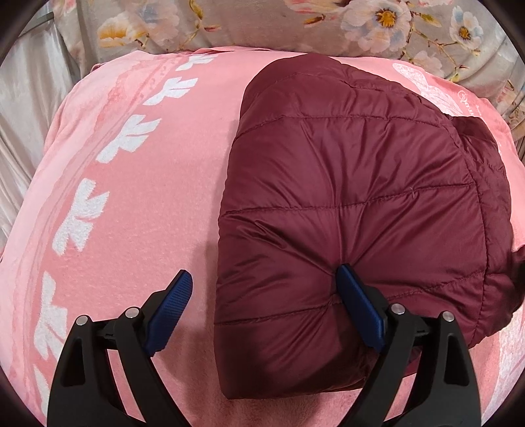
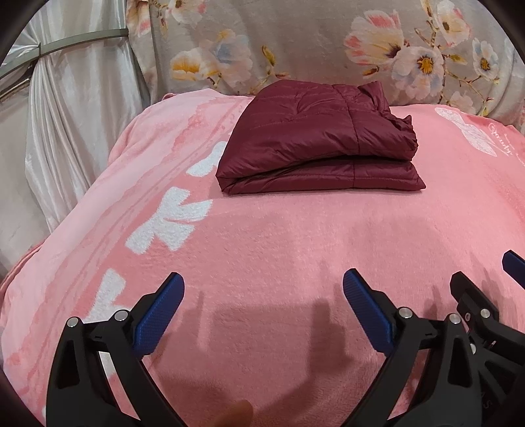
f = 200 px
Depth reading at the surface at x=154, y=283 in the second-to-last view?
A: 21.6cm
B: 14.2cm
B
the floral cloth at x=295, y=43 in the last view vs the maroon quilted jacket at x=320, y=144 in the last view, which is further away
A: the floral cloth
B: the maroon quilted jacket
A
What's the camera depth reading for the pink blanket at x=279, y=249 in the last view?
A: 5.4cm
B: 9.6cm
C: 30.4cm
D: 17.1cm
D
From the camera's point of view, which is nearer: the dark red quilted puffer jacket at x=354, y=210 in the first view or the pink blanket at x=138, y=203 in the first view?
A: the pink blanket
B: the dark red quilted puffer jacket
B
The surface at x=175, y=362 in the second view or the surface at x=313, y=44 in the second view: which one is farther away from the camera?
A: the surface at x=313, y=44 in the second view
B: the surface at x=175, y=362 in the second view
A
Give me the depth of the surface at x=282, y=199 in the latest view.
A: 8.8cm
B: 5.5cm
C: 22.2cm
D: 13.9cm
C
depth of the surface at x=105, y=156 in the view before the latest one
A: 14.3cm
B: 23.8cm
B
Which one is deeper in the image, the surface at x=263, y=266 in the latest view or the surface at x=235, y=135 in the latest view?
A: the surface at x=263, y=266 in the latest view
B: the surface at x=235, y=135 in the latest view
B
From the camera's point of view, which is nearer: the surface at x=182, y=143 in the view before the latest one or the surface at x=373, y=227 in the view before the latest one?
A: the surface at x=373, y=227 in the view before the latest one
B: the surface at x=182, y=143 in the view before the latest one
A
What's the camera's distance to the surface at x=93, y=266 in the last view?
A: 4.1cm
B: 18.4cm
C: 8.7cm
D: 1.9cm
B
